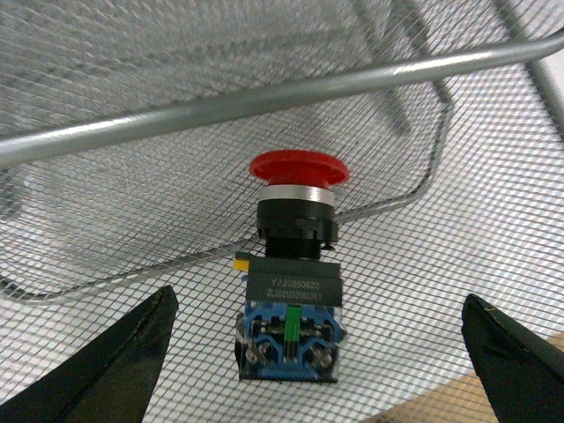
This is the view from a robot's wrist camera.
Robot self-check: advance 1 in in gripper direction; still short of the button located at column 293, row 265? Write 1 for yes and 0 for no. 0
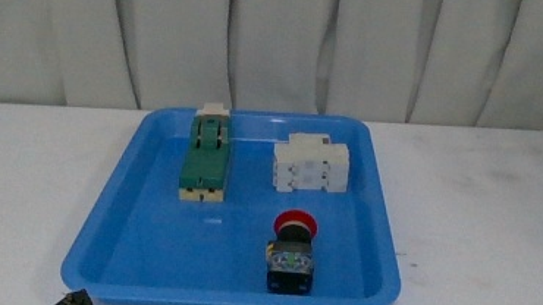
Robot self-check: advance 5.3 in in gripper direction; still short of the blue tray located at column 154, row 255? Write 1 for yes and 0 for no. 1
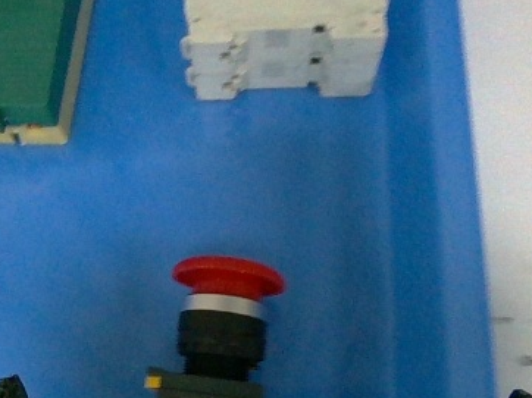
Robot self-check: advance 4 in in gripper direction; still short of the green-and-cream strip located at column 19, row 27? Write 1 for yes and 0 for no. 1
